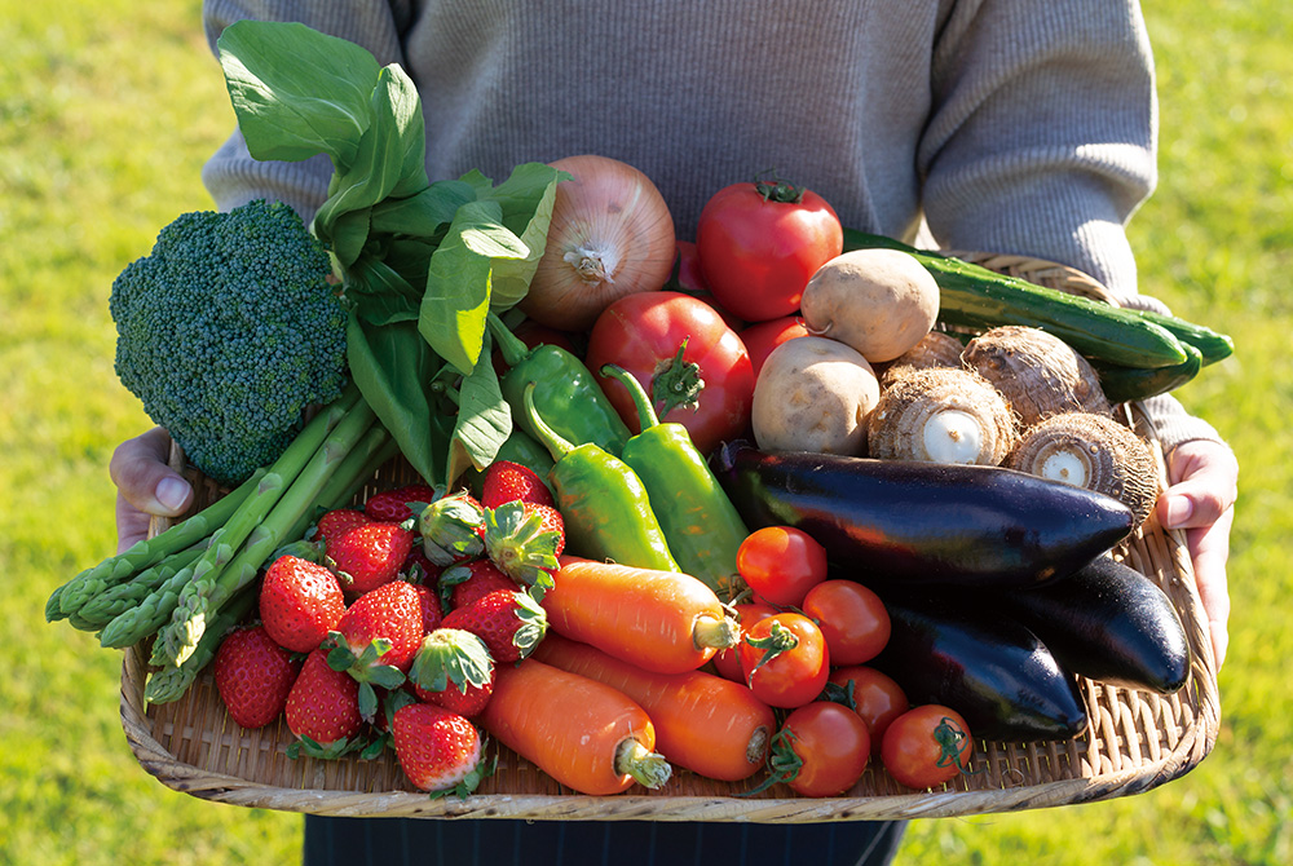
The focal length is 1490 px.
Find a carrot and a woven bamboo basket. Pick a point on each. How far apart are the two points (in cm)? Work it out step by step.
Carrot: at (682, 711), depth ~ 58.8 cm
Woven bamboo basket: at (516, 789), depth ~ 58.4 cm
Gap in the image plane ~ 7.1 cm
Depth gap = 58.8 - 58.4 = 0.4 cm
Total distance = sqrt(gap in the image plane**2 + depth gap**2) = sqrt(7.1**2 + 0.4**2) = 7.1 cm
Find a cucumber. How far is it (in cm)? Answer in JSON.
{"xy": [1038, 309], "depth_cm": 71.6}
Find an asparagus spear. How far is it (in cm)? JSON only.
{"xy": [264, 535], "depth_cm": 61.2}
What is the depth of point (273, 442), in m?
0.647
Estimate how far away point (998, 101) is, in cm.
78.9
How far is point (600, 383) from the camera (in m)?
0.696
